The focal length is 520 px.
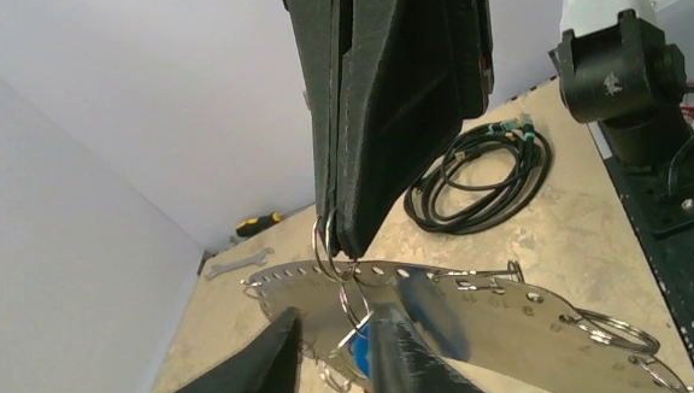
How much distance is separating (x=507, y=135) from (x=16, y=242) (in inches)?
27.73

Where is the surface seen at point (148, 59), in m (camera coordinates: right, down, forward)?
(-0.300, -0.206, 0.810)

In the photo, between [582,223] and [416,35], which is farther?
[582,223]

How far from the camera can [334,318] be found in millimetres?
158

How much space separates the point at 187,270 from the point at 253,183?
0.735ft

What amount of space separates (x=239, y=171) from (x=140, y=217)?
212 millimetres

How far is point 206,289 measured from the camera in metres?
0.916

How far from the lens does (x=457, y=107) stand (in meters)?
0.194

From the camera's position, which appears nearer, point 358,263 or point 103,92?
point 358,263

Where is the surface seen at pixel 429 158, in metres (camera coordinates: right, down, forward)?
(0.029, -0.013, 0.183)

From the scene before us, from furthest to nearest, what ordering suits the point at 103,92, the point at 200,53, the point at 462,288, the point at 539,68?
the point at 103,92 > the point at 200,53 > the point at 539,68 > the point at 462,288

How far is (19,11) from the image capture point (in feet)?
2.578

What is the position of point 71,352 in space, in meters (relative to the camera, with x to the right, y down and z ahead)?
(-0.401, 0.228, 0.755)

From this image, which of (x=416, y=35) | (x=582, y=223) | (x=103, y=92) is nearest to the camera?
(x=416, y=35)

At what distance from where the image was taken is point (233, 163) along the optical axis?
92.0cm

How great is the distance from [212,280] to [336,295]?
32.07 inches

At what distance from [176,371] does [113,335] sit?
125mm

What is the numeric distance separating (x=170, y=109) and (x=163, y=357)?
0.415 meters

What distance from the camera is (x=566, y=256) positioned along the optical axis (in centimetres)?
47.7

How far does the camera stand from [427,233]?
2.078ft

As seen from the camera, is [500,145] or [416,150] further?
[500,145]

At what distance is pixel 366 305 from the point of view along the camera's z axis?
0.151 metres

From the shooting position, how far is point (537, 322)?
15.0 centimetres
